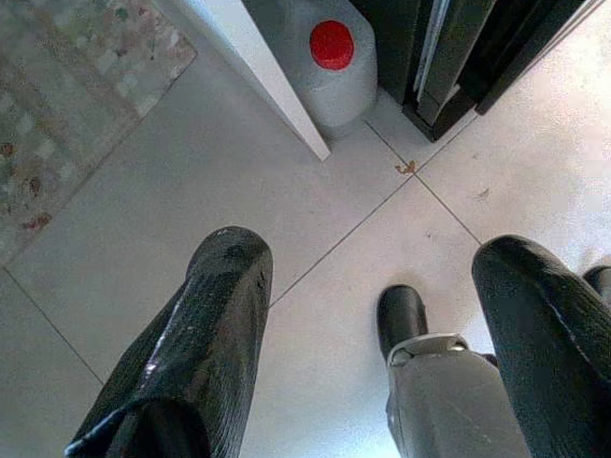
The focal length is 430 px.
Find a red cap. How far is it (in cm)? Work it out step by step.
Position in the image: (330, 36)
Opposite edges: (310, 45), (353, 45)
Apparent span = 353 - 310 = 43 px
Physical span ≈ 4.4 cm
Distance = focal length * physical span / apparent span = 430 * 4.4 / 43 = 44.0 cm
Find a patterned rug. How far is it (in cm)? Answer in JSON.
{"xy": [91, 56], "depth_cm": 70.7}
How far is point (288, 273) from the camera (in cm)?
66.4
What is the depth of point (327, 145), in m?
0.660
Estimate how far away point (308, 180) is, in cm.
66.2
